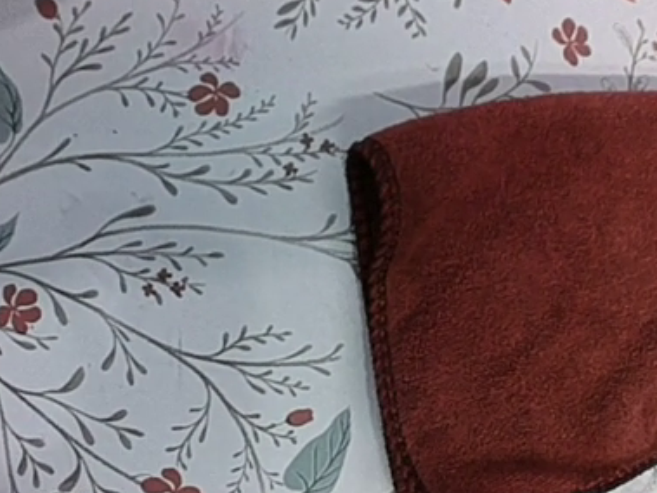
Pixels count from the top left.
The surface at (565, 403) lies at a distance from the surface at (429, 231) of about 7.9 cm.
From the lens, the surface at (37, 158) is about 16.6 cm away.
The actual distance between the surface at (82, 14) and the surface at (37, 158) is close to 4.8 cm.
From the lens, the surface at (153, 47) is about 17.1 cm away.
The distance from the surface at (153, 47) to the surface at (546, 139) is 12.8 cm.
Looking through the camera, the surface at (565, 403) is about 18.8 cm away.
The estimated depth of the surface at (82, 14) from the camera is 16.7 cm.
